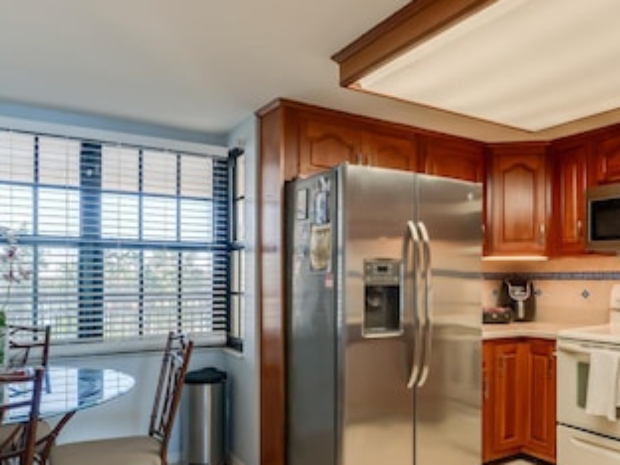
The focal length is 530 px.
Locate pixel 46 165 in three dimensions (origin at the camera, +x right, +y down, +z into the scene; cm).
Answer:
(-157, -38, 345)

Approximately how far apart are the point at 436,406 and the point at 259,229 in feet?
4.98

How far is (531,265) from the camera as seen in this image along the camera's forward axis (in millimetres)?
4110

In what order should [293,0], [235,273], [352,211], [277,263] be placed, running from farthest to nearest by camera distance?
[235,273] → [277,263] → [352,211] → [293,0]

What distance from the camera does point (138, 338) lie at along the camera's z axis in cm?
359

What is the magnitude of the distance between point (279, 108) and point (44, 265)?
1.71 m

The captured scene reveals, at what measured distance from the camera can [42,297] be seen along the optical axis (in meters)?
3.38

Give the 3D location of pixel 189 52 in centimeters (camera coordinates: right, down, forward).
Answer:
(-53, -80, 258)

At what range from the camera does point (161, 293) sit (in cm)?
370

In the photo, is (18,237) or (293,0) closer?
(293,0)

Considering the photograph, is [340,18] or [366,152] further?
[366,152]

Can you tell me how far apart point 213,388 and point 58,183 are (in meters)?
1.59

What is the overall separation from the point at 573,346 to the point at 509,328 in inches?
21.3

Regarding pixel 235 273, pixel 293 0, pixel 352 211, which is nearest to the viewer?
pixel 293 0

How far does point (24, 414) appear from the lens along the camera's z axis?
214cm

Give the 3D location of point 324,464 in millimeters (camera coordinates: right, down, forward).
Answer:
(84, 1187, 2626)

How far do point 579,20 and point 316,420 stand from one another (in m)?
2.14

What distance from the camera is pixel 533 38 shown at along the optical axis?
204 cm

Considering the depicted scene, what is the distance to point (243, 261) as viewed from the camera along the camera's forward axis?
142 inches

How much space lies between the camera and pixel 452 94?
2.65 meters

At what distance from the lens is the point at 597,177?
11.1 ft

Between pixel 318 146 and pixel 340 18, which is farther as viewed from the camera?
pixel 318 146

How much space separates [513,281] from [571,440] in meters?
1.40
